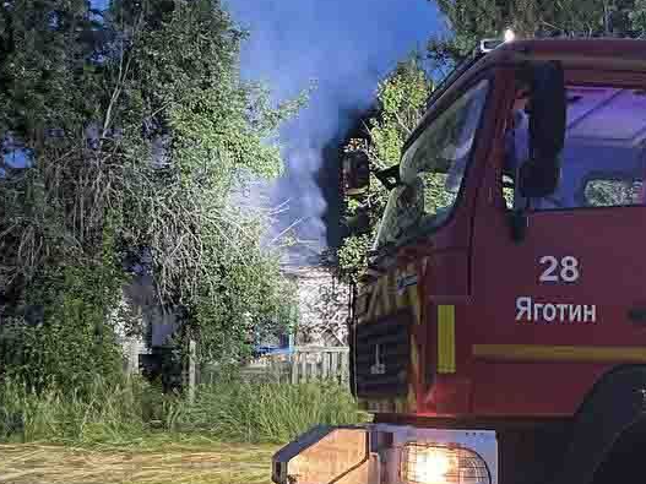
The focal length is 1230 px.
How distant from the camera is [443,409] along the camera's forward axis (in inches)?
205

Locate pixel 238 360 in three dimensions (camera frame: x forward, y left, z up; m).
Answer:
(19.59, 1.36, -1.91)

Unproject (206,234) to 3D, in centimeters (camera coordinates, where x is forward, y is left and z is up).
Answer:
(1923, 182, 11)

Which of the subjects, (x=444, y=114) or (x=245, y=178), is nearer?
(x=444, y=114)

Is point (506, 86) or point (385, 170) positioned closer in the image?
point (506, 86)

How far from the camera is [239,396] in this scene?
60.4 feet

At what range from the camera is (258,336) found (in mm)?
19972

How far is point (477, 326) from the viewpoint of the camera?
5.21 metres

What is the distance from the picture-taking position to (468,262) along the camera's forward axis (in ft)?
17.2

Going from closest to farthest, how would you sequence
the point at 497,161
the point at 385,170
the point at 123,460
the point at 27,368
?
the point at 497,161 < the point at 385,170 < the point at 123,460 < the point at 27,368

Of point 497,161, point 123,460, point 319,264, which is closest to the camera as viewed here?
point 497,161

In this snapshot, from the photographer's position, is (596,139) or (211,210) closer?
(596,139)

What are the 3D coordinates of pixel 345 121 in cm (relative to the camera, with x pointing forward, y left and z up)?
(3316, -60, 320)

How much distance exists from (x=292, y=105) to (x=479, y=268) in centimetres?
1509

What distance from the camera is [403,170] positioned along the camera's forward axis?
671 cm

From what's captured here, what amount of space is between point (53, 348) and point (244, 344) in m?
3.31

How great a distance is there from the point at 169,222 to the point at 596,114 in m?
14.1

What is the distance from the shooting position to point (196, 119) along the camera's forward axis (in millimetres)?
19451

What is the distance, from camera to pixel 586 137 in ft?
18.1

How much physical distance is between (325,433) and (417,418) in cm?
64

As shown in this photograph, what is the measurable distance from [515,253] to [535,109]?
2.06 feet

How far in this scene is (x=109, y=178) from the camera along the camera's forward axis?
1878cm

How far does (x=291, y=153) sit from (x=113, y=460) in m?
9.36
